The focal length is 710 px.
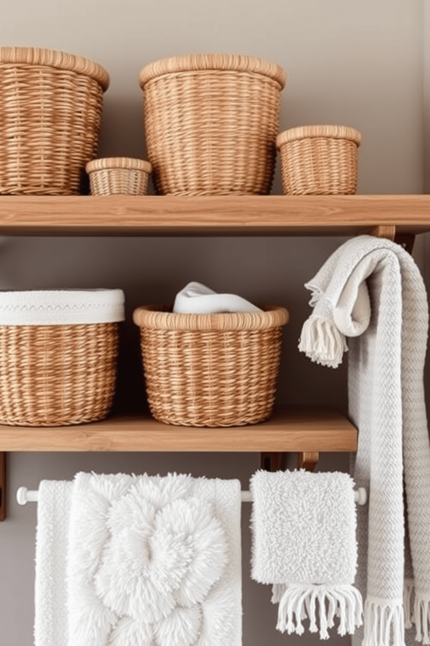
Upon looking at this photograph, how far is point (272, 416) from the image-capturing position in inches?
45.8

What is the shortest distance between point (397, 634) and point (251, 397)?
1.29 feet

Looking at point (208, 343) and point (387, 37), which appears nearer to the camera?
point (208, 343)

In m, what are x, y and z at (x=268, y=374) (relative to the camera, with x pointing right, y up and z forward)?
(0.08, -0.08, 1.09)

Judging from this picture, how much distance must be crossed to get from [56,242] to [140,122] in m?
0.26

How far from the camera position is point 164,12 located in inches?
50.3

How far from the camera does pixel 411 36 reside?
1.28 m

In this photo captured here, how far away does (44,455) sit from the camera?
1.29 m

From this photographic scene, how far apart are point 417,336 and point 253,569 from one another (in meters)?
0.42

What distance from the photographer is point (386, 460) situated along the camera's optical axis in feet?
3.34

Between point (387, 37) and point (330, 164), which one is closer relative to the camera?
point (330, 164)

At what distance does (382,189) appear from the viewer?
1.28 metres

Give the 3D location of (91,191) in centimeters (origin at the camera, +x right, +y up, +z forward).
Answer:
(-19, 20, 108)

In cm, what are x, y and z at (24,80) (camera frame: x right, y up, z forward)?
(-28, 35, 103)

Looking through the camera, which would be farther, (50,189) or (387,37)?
(387,37)

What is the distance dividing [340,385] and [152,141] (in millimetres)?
550

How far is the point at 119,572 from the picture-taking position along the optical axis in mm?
973

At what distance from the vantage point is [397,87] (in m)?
1.28

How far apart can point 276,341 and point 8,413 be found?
0.43 metres

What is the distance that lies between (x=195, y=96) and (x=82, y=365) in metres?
0.44

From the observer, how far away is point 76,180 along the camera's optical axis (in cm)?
109
